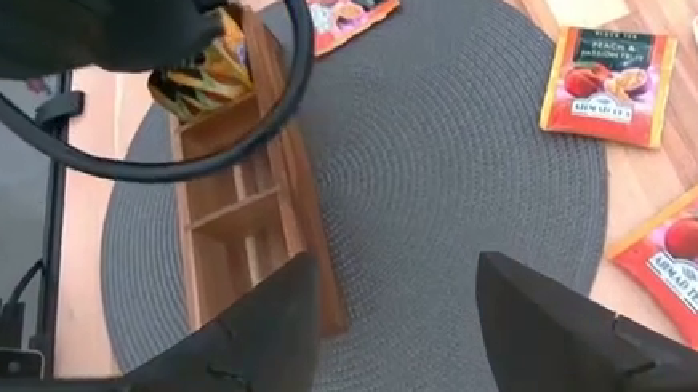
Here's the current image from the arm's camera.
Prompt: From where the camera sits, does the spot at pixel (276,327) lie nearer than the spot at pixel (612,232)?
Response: Yes.

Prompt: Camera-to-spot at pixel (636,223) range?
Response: 10.9 inches.

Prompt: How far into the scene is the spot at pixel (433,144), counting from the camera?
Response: 13.3 inches.

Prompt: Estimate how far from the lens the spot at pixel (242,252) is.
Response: 13.7 inches.

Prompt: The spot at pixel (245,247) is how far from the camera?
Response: 13.8 inches.

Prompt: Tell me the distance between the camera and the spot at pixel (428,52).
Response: 14.4 inches.

